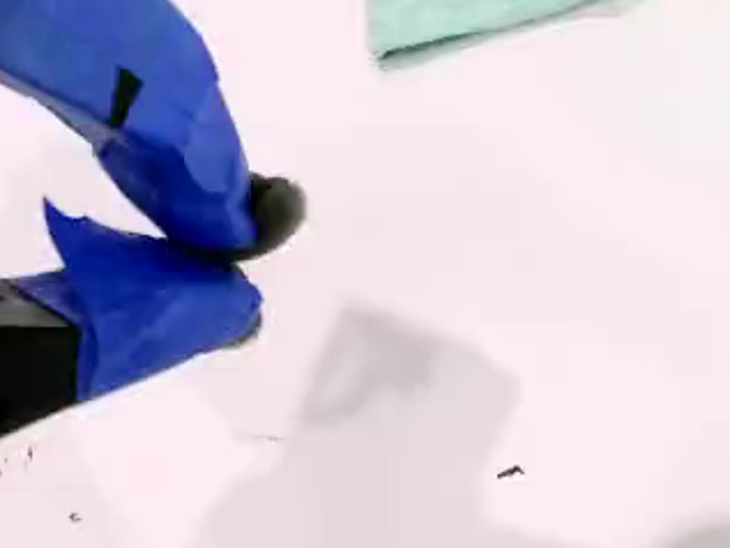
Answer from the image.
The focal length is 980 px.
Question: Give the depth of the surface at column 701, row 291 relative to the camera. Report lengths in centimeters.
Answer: 15.9

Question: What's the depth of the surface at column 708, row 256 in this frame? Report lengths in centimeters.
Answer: 15.9

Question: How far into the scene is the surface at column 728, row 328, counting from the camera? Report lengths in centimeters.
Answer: 15.6

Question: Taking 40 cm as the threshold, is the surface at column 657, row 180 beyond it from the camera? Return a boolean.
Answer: false

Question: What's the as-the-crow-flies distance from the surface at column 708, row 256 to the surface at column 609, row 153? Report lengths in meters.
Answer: 0.025

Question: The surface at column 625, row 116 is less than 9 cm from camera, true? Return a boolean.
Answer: false

